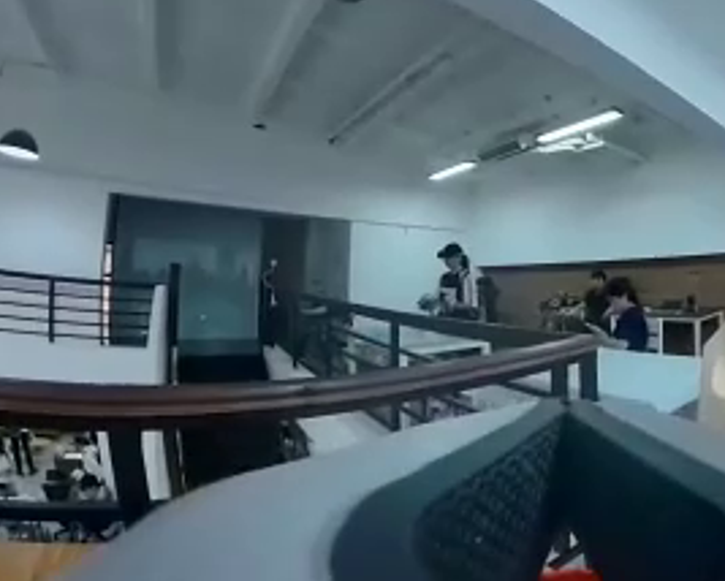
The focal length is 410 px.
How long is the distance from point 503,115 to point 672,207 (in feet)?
8.574

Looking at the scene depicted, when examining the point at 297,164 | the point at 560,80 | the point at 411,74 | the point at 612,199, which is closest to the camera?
the point at 560,80

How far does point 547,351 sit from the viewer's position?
123.4 cm

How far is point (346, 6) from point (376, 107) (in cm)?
177.4

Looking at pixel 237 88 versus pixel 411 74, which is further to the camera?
pixel 237 88

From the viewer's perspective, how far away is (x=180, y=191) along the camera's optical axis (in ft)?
20.505

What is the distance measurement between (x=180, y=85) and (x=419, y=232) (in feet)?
13.922

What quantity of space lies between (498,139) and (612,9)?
15.010 feet

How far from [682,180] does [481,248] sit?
3.660 m

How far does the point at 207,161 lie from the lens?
630.6cm

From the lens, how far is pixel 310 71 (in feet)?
15.700

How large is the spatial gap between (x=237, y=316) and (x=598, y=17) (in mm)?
6991

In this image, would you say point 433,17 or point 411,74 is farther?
point 411,74

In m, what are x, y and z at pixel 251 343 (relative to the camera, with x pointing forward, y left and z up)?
(7.430, 1.841, -0.878)

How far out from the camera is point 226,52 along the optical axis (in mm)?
4684

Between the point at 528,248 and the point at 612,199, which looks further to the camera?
the point at 528,248

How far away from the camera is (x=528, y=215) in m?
6.069

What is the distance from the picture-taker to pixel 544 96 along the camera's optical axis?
4150mm

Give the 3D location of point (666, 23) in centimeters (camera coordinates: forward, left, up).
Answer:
(146.8, -151.8, 144.9)

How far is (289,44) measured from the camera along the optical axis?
3978 mm

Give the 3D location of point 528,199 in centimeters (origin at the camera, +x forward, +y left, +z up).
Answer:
(605.1, -253.4, 141.3)

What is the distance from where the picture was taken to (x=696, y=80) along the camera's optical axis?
1574 mm

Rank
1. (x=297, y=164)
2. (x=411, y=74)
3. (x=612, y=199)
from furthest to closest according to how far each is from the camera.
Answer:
(x=297, y=164)
(x=612, y=199)
(x=411, y=74)
